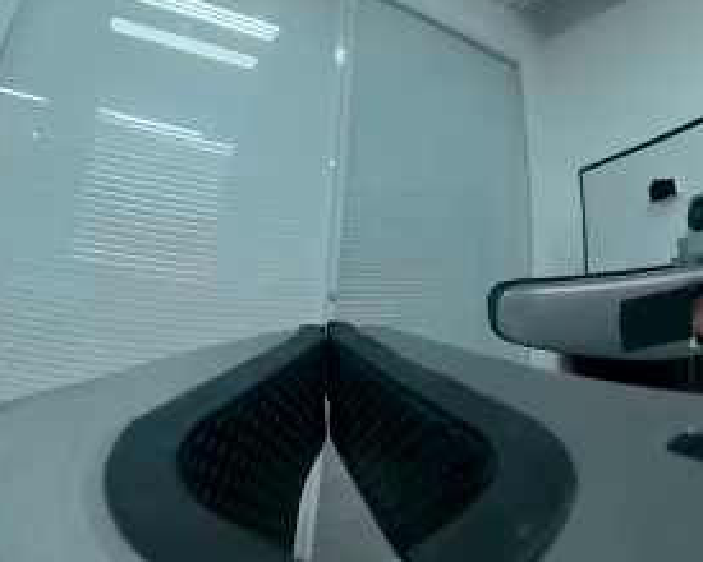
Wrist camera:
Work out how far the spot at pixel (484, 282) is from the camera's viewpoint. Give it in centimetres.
Estimated at 167cm.

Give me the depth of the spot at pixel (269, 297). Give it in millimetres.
Around 1151mm.

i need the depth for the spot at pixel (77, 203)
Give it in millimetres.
845mm from the camera.

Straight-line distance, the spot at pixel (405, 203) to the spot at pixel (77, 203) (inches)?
Close to 43in.

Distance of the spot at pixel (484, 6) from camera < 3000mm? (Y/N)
Y

